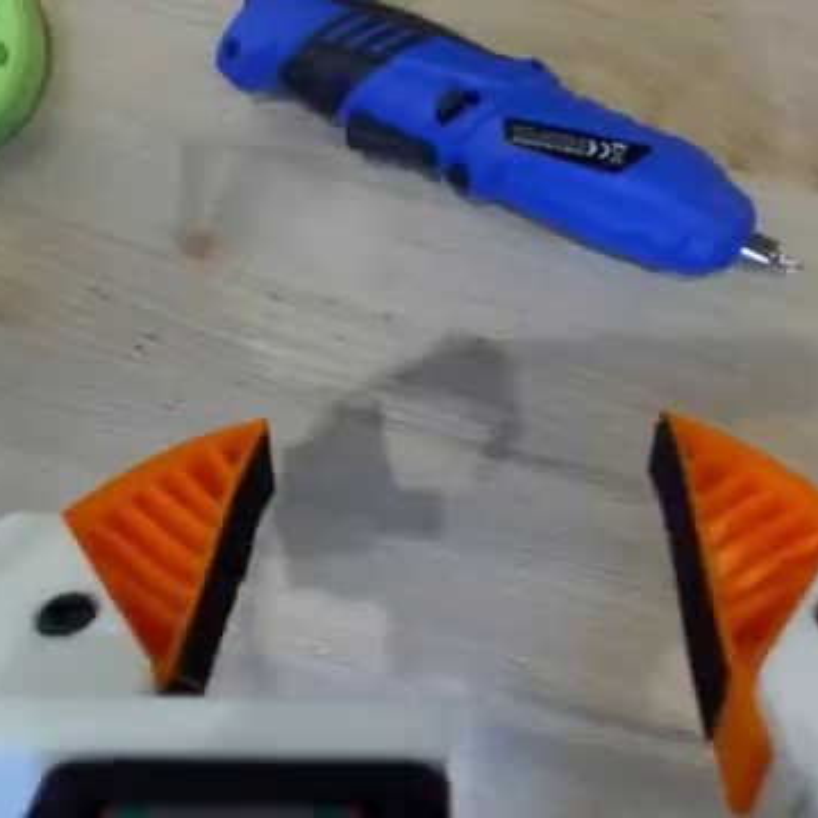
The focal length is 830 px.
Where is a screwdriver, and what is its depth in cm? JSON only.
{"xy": [478, 137], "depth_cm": 29.3}
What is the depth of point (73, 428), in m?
0.333
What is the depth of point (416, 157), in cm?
30.6
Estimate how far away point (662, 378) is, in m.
0.332
